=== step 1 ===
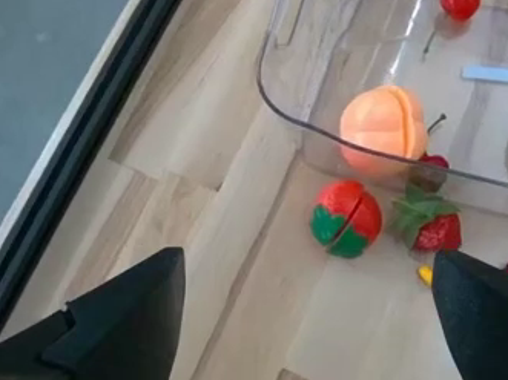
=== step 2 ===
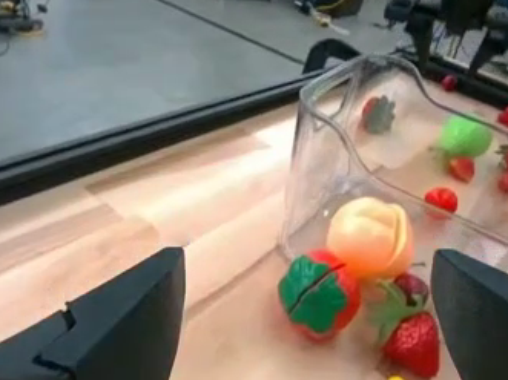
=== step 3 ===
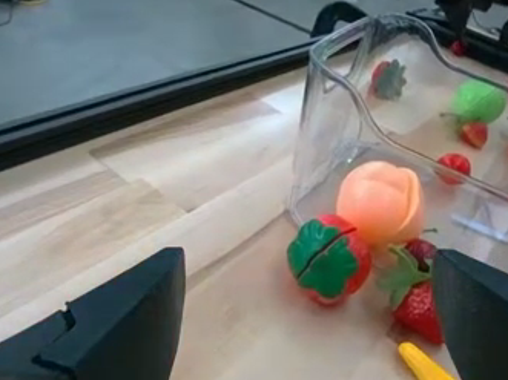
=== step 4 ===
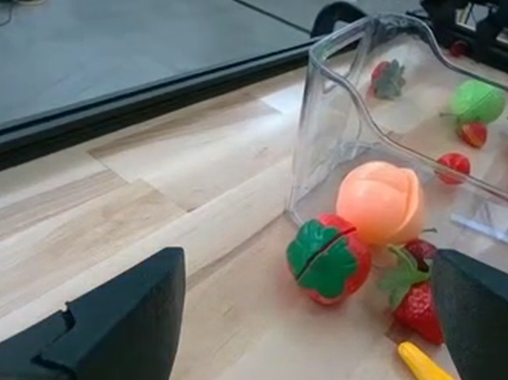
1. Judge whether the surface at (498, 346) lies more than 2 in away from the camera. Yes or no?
Yes.
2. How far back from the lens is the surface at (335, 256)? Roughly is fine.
10 in.
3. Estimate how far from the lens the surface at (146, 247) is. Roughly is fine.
12 in.
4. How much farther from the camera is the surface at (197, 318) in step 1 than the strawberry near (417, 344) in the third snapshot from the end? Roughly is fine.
2 in.
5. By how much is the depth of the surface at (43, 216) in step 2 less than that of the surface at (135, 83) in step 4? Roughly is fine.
63 in.
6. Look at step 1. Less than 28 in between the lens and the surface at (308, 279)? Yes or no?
Yes.
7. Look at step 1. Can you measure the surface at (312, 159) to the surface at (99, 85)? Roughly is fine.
7 in.
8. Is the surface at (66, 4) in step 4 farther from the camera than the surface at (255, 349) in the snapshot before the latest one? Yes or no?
Yes.
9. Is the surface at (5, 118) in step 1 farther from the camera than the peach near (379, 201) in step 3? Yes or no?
Yes.
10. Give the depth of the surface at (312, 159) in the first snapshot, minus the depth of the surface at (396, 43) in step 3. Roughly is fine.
-5 in.
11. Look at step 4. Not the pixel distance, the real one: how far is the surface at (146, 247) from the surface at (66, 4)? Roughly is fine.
96 in.
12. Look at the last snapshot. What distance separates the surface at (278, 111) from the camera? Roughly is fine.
19 in.
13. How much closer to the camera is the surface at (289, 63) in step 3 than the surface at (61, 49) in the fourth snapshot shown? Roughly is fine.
58 in.
